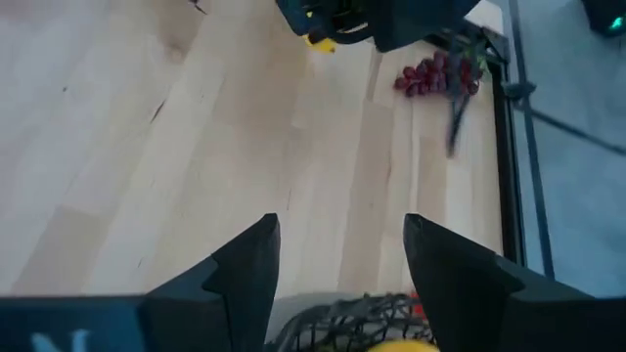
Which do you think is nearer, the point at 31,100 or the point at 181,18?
the point at 31,100

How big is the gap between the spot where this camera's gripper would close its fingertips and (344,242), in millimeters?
264

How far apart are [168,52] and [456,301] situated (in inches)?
15.60

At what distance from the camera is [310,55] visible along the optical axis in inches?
17.36

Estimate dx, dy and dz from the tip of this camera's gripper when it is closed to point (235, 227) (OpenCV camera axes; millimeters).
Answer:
(-90, 35, 219)

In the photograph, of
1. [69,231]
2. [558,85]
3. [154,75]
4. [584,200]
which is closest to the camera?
[69,231]

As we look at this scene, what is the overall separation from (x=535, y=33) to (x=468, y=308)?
9.679 feet

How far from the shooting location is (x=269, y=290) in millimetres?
88

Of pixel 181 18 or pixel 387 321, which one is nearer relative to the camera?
pixel 387 321

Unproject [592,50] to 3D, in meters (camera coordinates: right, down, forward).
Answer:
(2.221, -0.994, 2.480)

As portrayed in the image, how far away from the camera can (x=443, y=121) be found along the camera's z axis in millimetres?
490

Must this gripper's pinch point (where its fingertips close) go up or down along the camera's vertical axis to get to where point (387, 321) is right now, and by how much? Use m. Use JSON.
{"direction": "down", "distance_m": 0.116}

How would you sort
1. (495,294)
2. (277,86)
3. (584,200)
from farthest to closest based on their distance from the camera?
1. (584,200)
2. (277,86)
3. (495,294)

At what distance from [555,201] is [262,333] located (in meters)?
2.120

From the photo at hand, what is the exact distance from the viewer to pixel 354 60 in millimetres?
467

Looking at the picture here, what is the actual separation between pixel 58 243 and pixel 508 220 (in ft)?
1.760

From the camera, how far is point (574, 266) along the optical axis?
1.602m

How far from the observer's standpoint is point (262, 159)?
36.4cm

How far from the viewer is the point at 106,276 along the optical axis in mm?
275

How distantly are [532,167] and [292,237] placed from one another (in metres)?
1.887

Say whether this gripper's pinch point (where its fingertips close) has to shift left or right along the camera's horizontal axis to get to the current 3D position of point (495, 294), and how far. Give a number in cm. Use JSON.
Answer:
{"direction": "right", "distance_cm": 2.5}

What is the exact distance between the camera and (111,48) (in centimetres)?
34.5

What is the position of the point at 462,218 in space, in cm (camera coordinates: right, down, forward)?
(20.8, 5.9, 43.7)

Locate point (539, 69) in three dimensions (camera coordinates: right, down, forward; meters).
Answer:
(1.561, -0.727, 2.148)

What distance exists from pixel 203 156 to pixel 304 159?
11.5cm

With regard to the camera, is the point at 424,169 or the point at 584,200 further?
the point at 584,200

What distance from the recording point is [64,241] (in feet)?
0.895
